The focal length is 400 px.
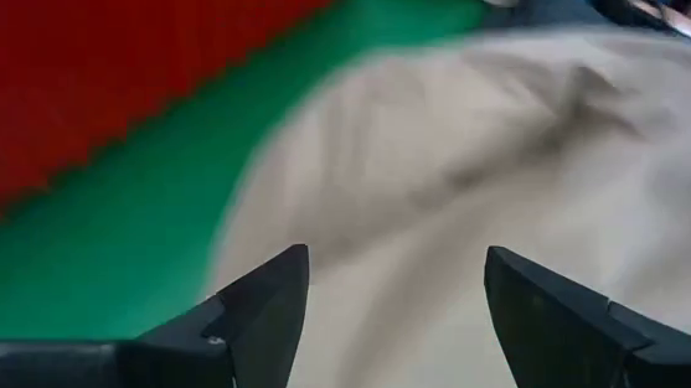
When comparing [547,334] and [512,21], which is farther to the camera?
[512,21]

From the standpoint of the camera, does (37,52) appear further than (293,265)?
Yes

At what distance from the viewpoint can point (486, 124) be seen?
0.349 m

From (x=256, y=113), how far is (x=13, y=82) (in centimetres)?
18.3

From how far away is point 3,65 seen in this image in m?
0.198

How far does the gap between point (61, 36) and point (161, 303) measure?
0.170m

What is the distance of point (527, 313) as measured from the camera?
8.1cm

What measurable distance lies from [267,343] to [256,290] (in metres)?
0.010

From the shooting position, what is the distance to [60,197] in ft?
0.953

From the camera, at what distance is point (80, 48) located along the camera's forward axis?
0.228 meters

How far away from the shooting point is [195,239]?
0.297 m

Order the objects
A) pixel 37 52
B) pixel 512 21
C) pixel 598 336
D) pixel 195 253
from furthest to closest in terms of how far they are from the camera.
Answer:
1. pixel 512 21
2. pixel 195 253
3. pixel 37 52
4. pixel 598 336

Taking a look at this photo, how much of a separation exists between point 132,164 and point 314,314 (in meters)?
0.185

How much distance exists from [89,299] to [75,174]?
10.0cm

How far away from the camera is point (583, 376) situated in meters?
0.064

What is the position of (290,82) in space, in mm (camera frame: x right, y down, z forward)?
(-54, -109, 394)

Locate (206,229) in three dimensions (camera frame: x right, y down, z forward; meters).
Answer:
(-0.105, 0.027, 0.302)

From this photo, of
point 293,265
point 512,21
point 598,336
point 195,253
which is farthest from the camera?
point 512,21

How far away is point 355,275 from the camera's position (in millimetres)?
299

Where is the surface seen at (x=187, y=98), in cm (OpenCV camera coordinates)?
(-14.0, -8.5, 35.7)

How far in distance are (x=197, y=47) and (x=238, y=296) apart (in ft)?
0.969

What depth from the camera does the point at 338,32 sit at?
1.460ft
